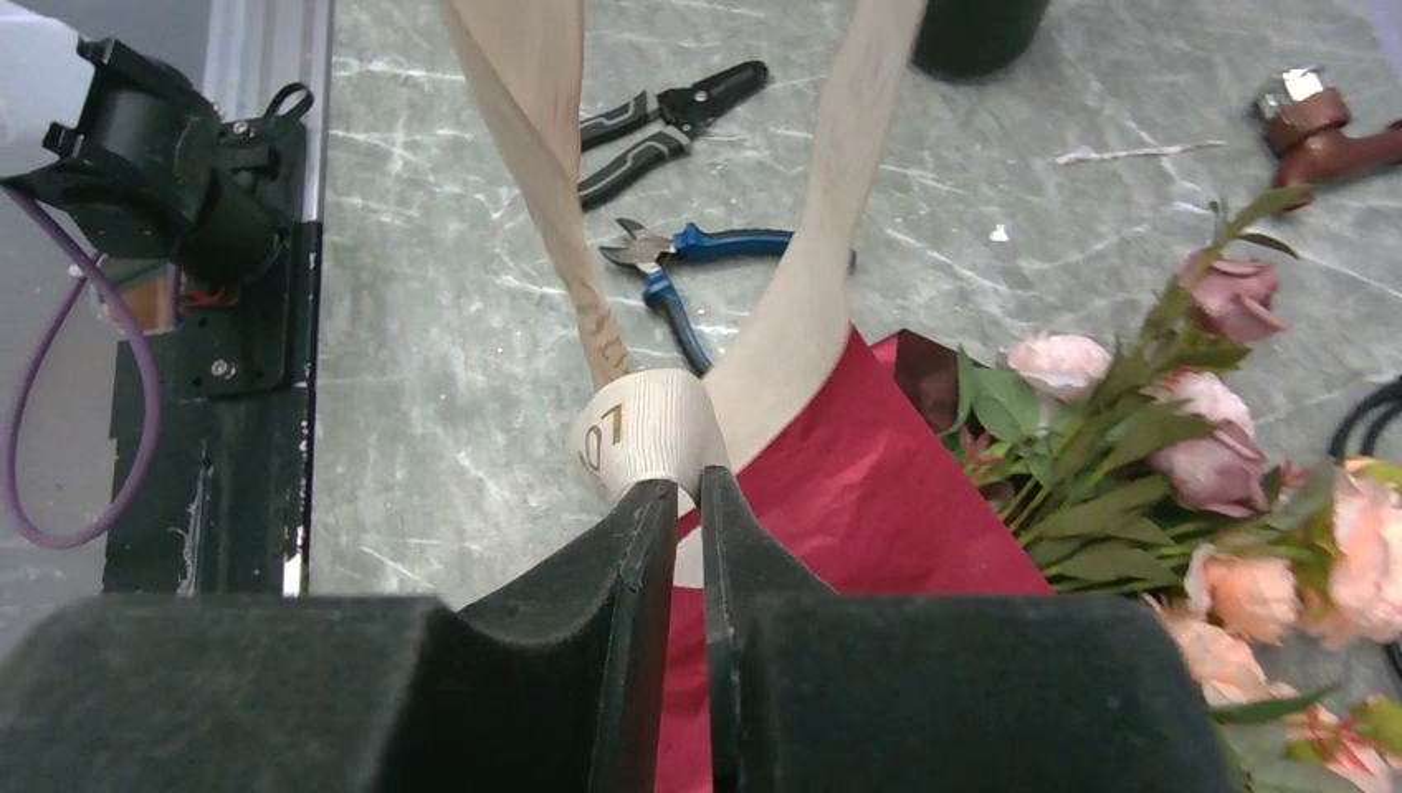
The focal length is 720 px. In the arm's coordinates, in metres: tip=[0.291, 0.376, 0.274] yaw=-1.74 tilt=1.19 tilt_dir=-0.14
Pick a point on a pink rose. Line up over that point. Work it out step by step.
Pink rose: pixel (1214, 466)
Where the gripper would land: (686, 483)
Offset right in the image ≈ 0.209 m
Offset up in the image ≈ 0.038 m
Image right, in the arm's axes = (cos(yaw), sin(yaw)) = (cos(-1.74), sin(-1.74)) = (-0.168, -0.986)
Image up, in the arm's axes = (-sin(yaw), cos(yaw)) = (0.986, -0.168)
Move = offset right × image right + offset up × image up = 0.209 × (-0.168, -0.986) + 0.038 × (0.986, -0.168) = (0.002, -0.212) m
Target = tip + move = (0.291, 0.376) + (0.002, -0.212) = (0.293, 0.164) m
Distance to move = √(0.002² + (-0.212)²) = 0.212 m
Lined up to begin with (within 0.02 m)? 0.212 ≥ 0.02, so no
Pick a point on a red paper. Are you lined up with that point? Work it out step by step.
Red paper: pixel (863, 496)
Where the gripper would land: (686, 483)
Offset right in the image ≈ 0.058 m
Offset up in the image ≈ 0.026 m
Image right, in the arm's axes = (cos(yaw), sin(yaw)) = (cos(-1.74), sin(-1.74)) = (-0.168, -0.986)
Image up, in the arm's axes = (-sin(yaw), cos(yaw)) = (0.986, -0.168)
Move = offset right × image right + offset up × image up = 0.058 × (-0.168, -0.986) + 0.026 × (0.986, -0.168) = (0.016, -0.062) m
Target = tip + move = (0.291, 0.376) + (0.016, -0.062) = (0.307, 0.314) m
Distance to move = √(0.016² + (-0.062)²) = 0.064 m
Lined up (within 0.02 m)? 0.064 ≥ 0.02, so no
